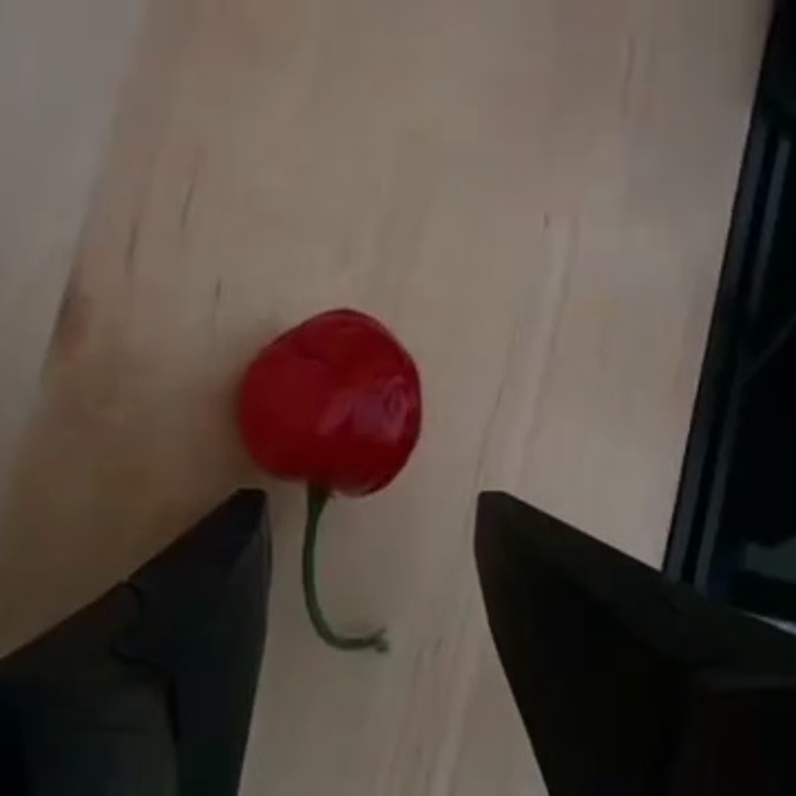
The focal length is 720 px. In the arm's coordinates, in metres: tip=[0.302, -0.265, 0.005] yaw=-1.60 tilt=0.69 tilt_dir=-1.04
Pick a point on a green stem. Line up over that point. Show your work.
Green stem: pixel (317, 496)
Spot straight below the gripper: (323, 519)
Gap right in the picture ≈ -0.007 m
Gap up in the picture ≈ 0.006 m
Picture right, in the arm's axes = (cos(yaw), sin(yaw)) = (cos(-1.60), sin(-1.60)) = (-0.029, -1.000)
Picture up, in the arm's axes = (-sin(yaw), cos(yaw)) = (1.000, -0.029)
Move = gap right × picture right + gap up × picture up = -0.007 × (-0.029, -1.000) + 0.006 × (1.000, -0.029) = (0.006, 0.007) m
Target = tip + move = (0.302, -0.265) + (0.006, 0.007) = (0.308, -0.258) m
Distance to move = √(0.006² + 0.007²) = 0.009 m
Lined up before the move (within 0.02 m)? 0.009 < 0.02, so yes
